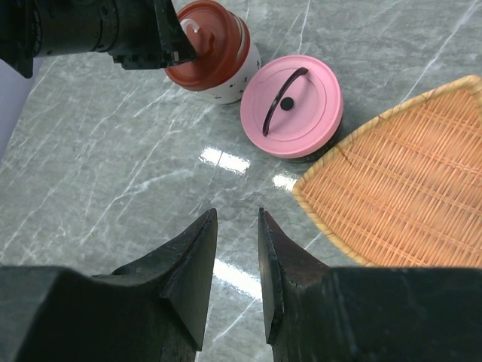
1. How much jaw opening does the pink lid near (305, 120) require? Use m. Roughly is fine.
about 0.12 m
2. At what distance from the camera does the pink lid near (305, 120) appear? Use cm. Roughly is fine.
about 34 cm
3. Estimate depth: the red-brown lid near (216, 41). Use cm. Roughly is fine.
about 37 cm
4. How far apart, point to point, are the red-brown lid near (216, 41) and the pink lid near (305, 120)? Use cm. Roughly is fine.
about 15 cm
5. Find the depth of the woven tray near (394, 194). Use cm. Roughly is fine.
about 36 cm
